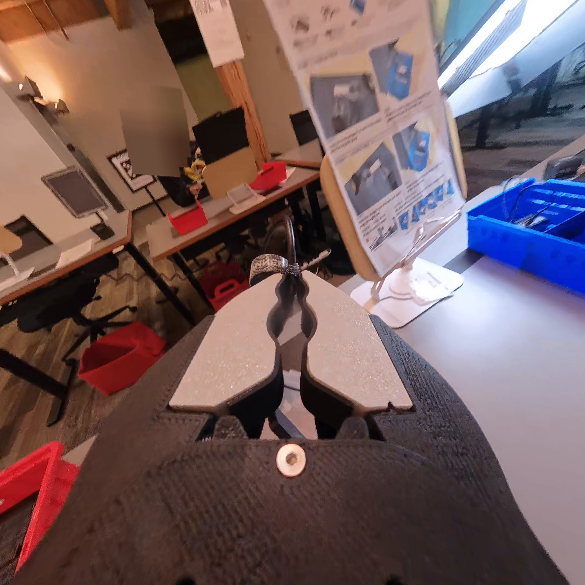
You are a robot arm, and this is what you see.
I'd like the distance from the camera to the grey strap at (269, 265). roughly 5.1 inches
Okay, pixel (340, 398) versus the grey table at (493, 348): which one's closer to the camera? pixel (340, 398)
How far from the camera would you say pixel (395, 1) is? roughly 14.3 inches
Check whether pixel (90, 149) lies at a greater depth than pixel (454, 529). yep
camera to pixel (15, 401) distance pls roughly 77.2 inches
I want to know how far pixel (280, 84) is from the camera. roughly 166.7 inches
